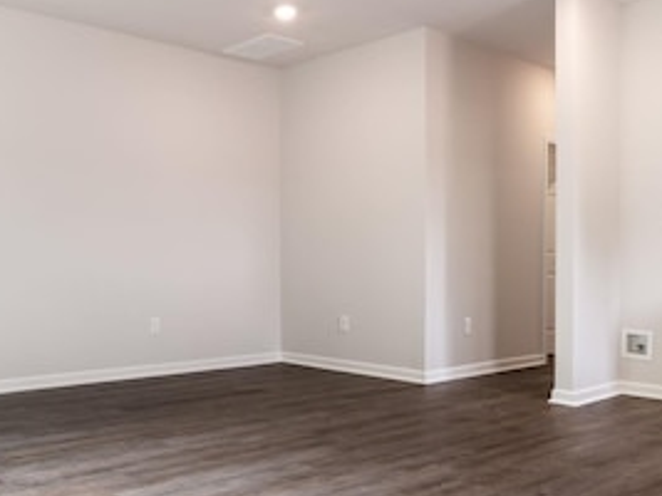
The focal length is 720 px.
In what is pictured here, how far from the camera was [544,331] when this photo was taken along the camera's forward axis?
6936 mm

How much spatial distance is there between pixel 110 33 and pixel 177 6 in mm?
789

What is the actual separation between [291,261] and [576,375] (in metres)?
2.59

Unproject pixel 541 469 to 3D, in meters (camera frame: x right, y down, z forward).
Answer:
(0.89, 0.98, 3.39)

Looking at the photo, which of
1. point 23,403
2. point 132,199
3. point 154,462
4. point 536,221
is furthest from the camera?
point 536,221

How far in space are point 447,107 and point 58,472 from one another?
13.4 feet

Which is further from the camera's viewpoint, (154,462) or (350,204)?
(350,204)

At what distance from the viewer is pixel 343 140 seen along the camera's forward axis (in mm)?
6181

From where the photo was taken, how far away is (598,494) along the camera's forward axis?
308cm

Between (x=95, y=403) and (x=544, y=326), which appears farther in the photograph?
(x=544, y=326)

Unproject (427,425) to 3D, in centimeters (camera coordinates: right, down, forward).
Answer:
(50, 100, 419)

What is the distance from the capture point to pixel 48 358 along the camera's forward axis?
493 centimetres

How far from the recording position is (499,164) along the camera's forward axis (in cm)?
638

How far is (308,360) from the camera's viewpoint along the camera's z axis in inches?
252

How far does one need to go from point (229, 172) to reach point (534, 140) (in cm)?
271

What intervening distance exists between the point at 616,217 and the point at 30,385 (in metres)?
4.25

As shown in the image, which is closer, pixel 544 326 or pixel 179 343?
pixel 179 343

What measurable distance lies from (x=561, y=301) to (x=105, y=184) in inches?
130

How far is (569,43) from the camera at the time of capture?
499cm

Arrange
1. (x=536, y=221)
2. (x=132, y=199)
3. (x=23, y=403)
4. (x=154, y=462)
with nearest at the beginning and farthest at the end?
(x=154, y=462)
(x=23, y=403)
(x=132, y=199)
(x=536, y=221)

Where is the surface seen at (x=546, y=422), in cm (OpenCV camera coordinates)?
(118, 100, 437)

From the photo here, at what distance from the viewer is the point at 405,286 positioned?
573cm

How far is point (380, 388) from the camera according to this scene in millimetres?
5361
